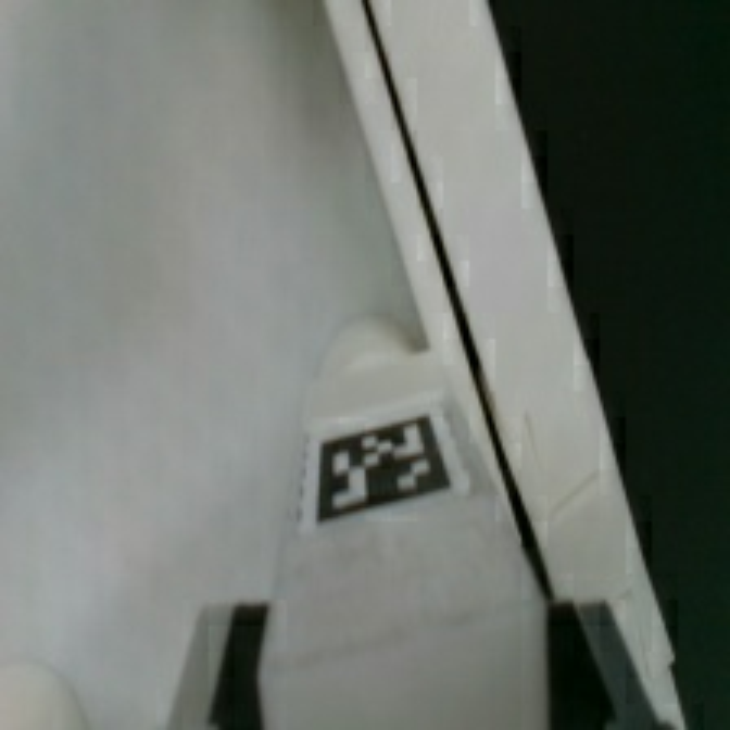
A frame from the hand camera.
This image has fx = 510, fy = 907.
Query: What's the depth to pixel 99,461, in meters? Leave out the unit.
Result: 0.152
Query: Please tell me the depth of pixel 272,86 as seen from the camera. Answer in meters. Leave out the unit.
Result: 0.134
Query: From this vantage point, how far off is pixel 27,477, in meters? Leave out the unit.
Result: 0.153
